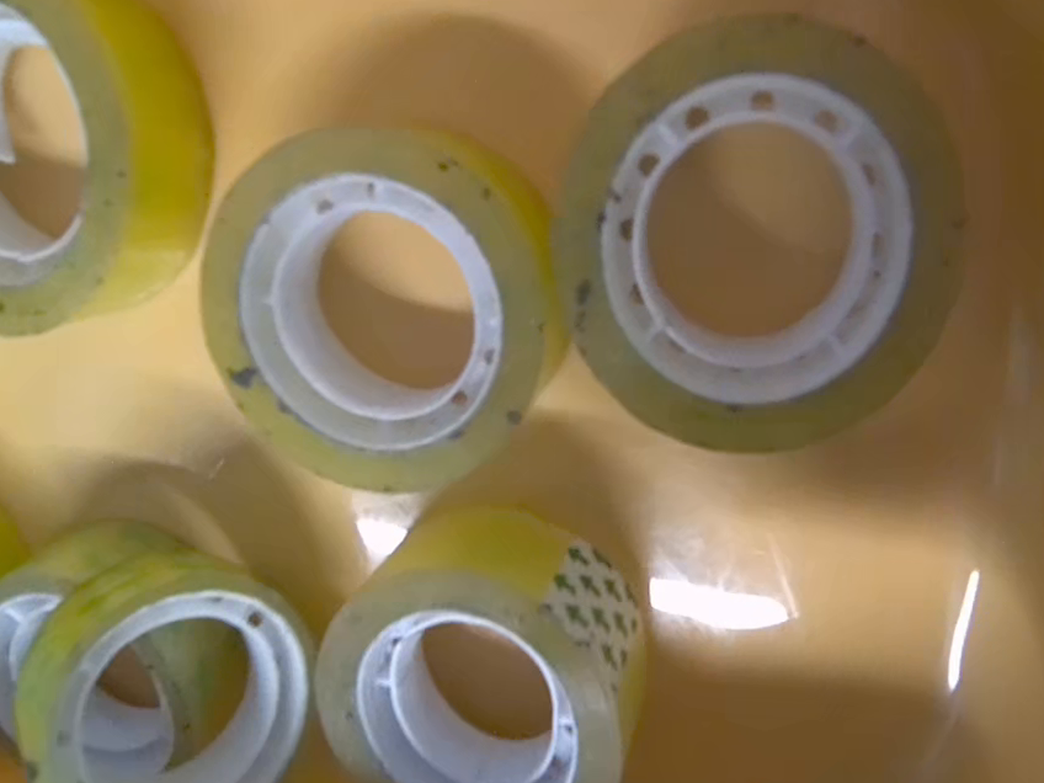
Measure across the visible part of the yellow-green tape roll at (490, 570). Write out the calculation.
True size ~ 4.2 cm
Opposite edges: (360, 591), (622, 767)
Size in the image = sqrt((622 - 360)**2 + (767 - 591)**2) = 316 px
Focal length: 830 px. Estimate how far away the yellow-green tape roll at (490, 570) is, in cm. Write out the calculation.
Distance = focal length * true size / size in the image = 830 * 4.2 / 316 = 11.0 cm
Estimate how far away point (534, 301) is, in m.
0.100
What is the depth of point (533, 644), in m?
0.107
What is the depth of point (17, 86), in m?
0.121
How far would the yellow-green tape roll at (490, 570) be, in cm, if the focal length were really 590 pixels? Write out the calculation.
Distance = focal length * true size / size in the image = 590 * 4.2 / 316 = 7.8 cm
